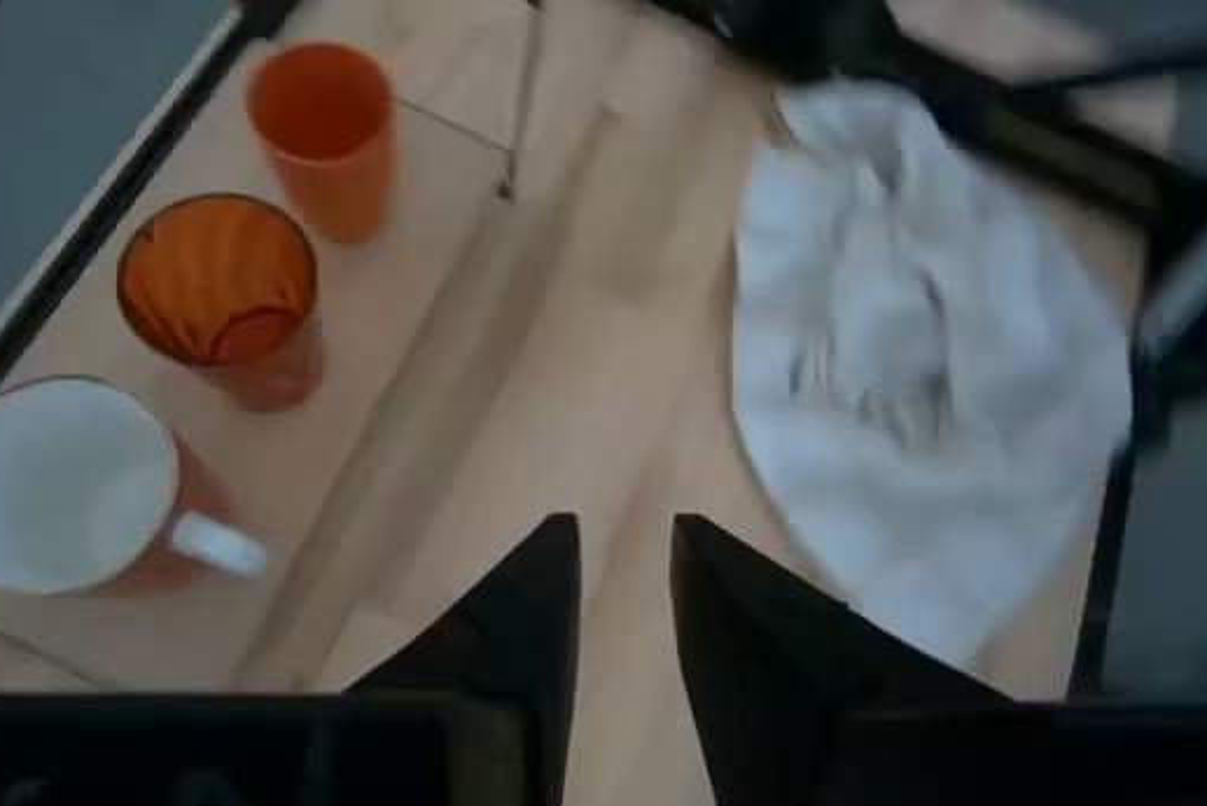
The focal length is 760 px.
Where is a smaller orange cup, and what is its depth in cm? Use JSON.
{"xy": [318, 103], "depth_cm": 43.4}
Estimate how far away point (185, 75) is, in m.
0.532
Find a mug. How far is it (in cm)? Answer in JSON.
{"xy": [68, 477], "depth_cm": 31.2}
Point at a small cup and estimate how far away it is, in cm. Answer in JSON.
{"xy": [220, 258], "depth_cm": 38.4}
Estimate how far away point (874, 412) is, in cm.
53.3
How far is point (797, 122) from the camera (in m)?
0.618
